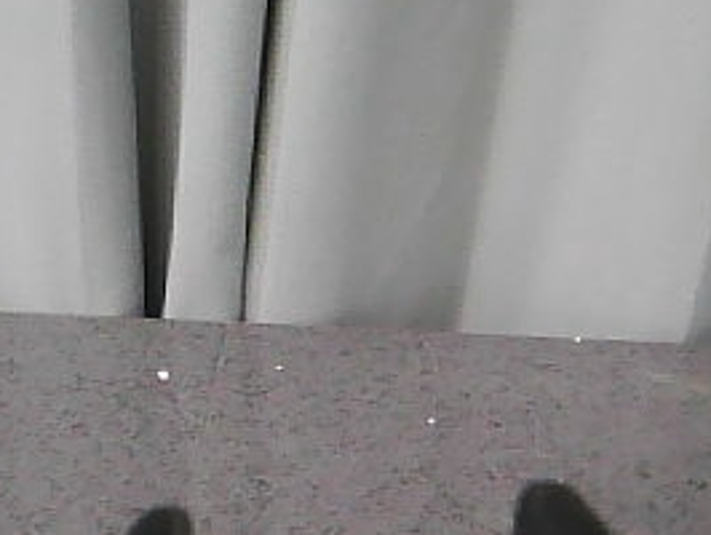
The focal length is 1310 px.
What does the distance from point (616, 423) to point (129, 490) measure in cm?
22.8

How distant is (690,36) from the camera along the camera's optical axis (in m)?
0.619

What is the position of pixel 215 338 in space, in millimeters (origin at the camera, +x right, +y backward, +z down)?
(-72, -671, 36)

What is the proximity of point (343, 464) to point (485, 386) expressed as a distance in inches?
3.72

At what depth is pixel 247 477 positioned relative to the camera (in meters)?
0.580

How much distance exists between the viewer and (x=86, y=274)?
0.675m

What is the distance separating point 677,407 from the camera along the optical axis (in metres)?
0.639

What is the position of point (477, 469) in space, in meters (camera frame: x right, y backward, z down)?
(0.054, -0.591, 0.090)

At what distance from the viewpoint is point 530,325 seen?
725 mm

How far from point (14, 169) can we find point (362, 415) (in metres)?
0.212

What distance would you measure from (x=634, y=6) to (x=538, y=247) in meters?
0.143

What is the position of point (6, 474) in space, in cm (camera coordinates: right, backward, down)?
(-15.1, -57.4, 9.0)

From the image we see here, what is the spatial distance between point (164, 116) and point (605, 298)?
0.251 meters

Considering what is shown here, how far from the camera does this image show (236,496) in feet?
1.867

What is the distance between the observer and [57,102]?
0.623m

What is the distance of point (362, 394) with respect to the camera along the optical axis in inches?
25.05

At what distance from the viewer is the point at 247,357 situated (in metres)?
0.658

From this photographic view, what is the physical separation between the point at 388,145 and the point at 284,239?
0.071 m
